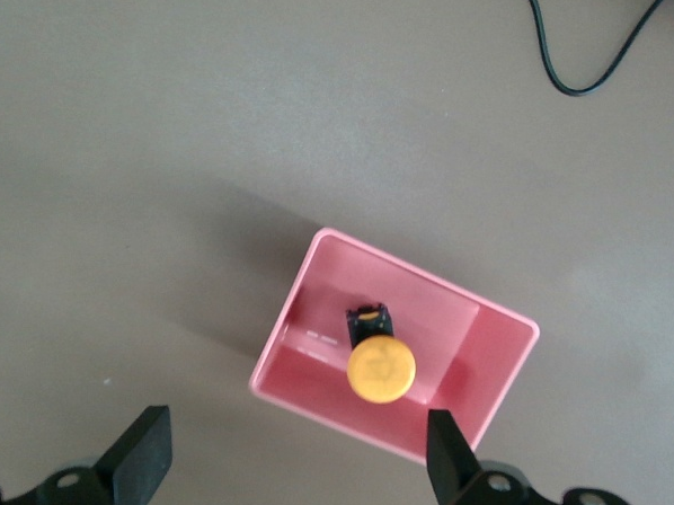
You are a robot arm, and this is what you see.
Which is the far one, the yellow button located at (380,369) or the pink bin located at (296,328)? The pink bin
Let me know the depth of the spot at pixel (365,89). Roughly is fine. Say it as you would aloud. Thirty centimetres
How far away does the spot at pixel (56,372) sit from the point where this was shot? Roughly is fine. Say it as you would aloud. Thirty-two centimetres
The yellow button located at (380,369) is how far from the spot at pixel (619,329)? Roughly is fine. Say it as you would aloud. Twenty-one centimetres
From this vantage point, how far off is the spot at pixel (45,503)? Roughly is fine. Say it as you would aloud. Ten centimetres
Find the distance between the spot at pixel (23,178) and the camera. Roughly is fine. Say it as you would aloud. Thirty centimetres
What distance is the spot at pixel (204,405) from the camera at? Roughly is fine. Say it as you would aloud. Thirty-three centimetres
